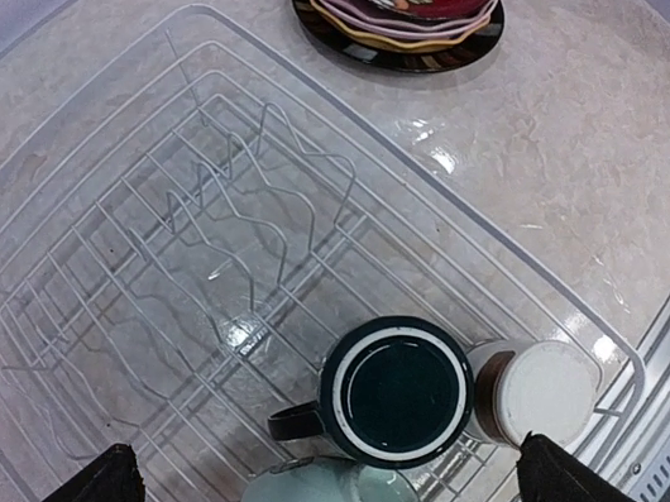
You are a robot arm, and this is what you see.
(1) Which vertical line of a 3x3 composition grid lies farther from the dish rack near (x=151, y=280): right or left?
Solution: right
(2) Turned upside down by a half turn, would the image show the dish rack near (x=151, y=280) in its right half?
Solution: yes
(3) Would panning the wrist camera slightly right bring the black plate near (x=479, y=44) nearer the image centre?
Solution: yes
